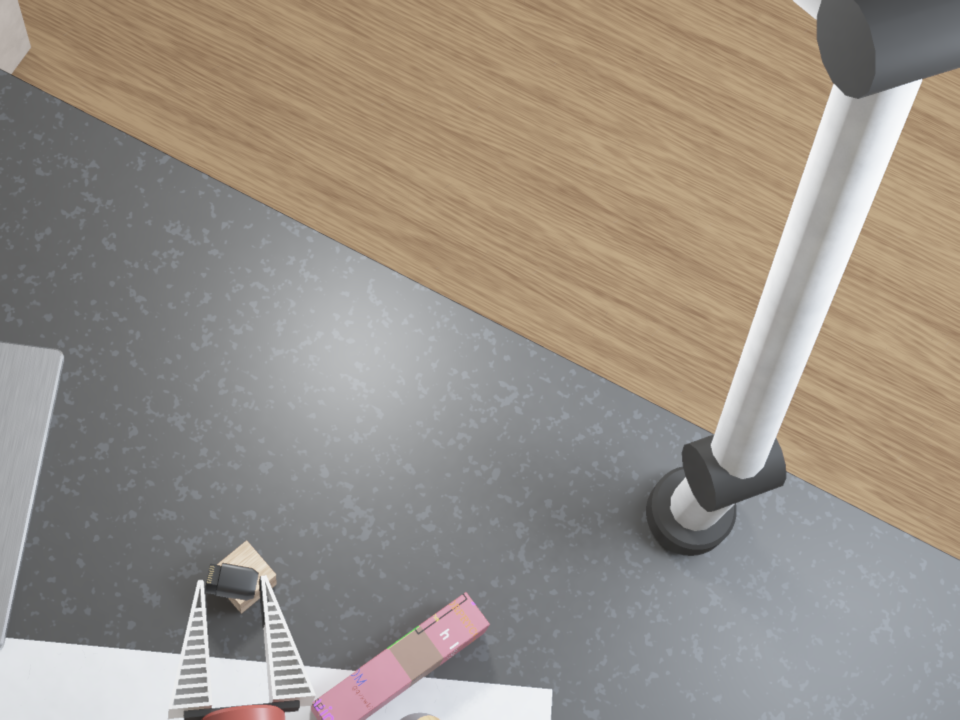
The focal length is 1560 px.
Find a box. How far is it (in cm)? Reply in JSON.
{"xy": [403, 663], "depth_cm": 146.5}
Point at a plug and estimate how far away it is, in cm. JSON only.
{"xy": [232, 581], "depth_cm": 128.0}
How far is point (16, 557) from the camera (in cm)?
149.1
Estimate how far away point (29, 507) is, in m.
1.51
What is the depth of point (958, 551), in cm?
251.6
